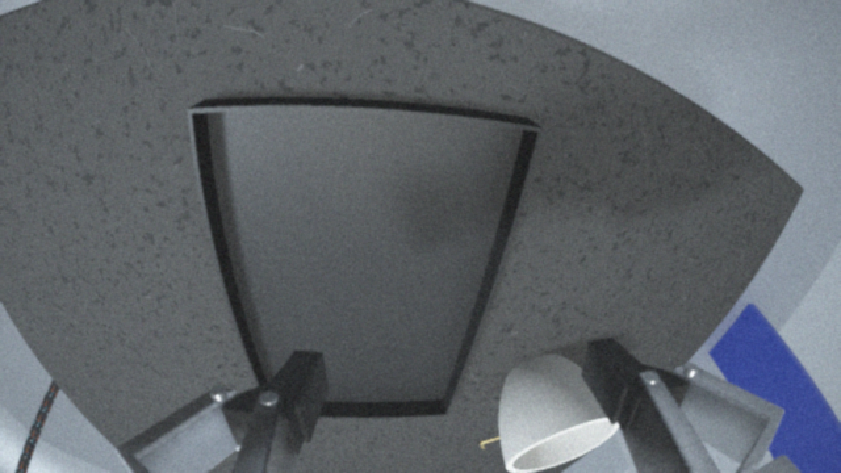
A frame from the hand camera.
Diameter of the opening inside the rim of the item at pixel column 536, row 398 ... 8 cm
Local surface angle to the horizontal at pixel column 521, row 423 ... 85 degrees
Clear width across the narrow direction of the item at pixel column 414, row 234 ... 13 cm
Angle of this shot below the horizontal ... 55 degrees
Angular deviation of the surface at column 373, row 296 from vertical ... 90 degrees
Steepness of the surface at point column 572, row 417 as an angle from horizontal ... 89 degrees
